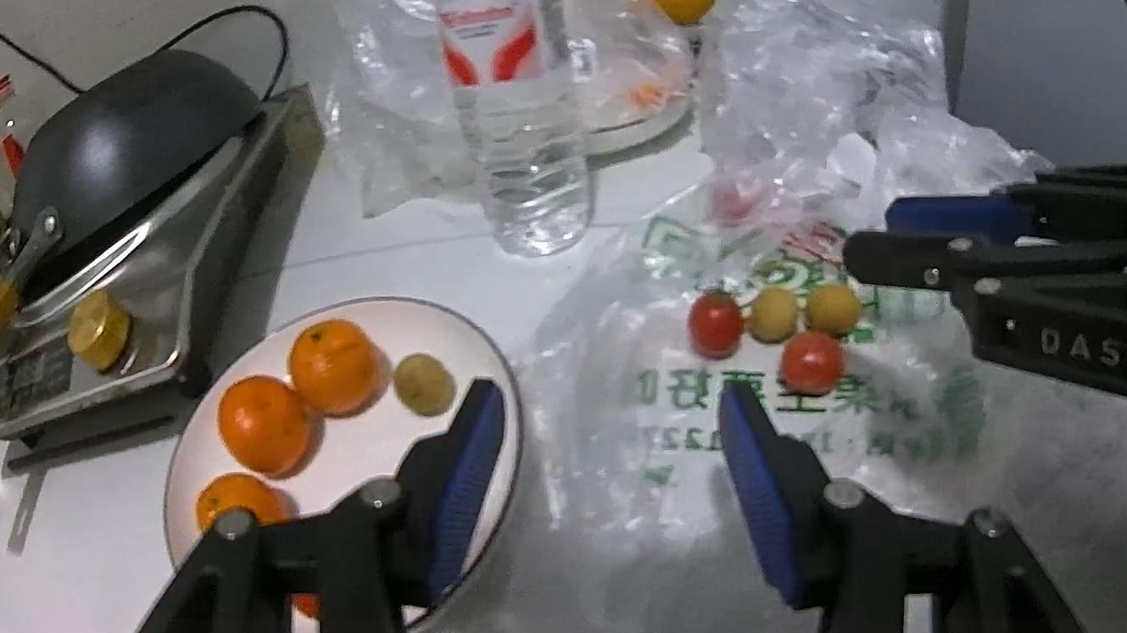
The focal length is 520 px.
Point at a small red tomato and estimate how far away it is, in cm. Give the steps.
Pixel: (716, 319)
Edge pixels: (716, 291), (716, 358)
Size in the image = 358 − 291 = 67 px
Physical size ≈ 3.0 cm
Depth = focal length × physical size / size in the image = 520 × 3.0 / 67 = 23.3 cm
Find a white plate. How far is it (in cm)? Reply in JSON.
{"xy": [367, 445], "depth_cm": 20.4}
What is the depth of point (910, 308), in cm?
23.8
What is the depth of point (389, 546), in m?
0.067
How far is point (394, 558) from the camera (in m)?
0.065
